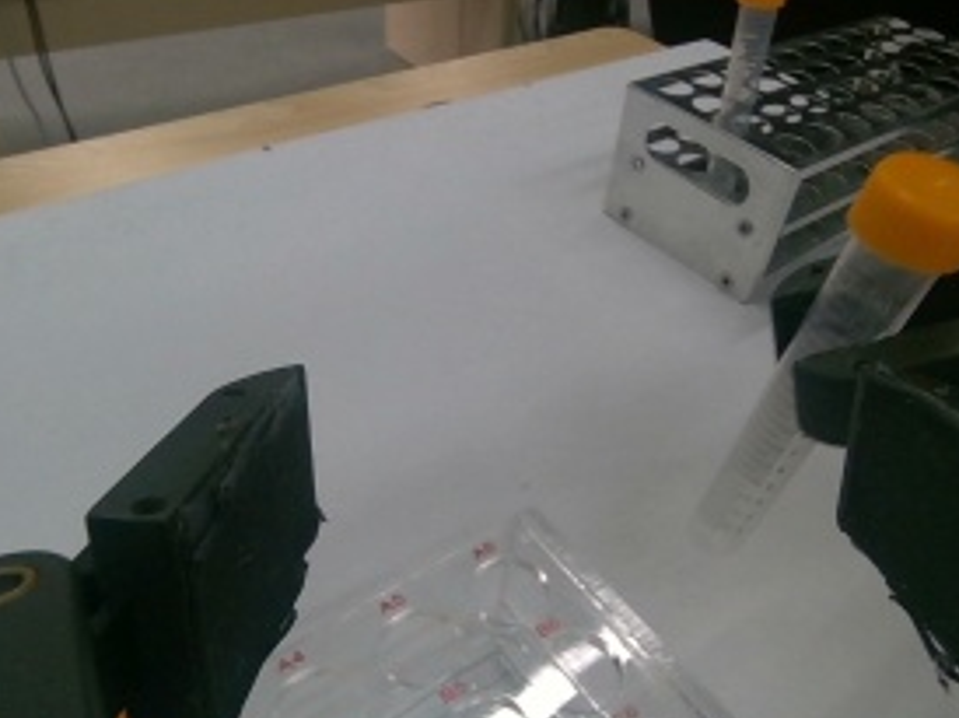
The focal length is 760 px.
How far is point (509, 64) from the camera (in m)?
0.61
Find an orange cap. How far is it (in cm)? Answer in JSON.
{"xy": [925, 211], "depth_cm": 11.8}
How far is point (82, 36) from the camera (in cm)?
131.1
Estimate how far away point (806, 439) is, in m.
0.16
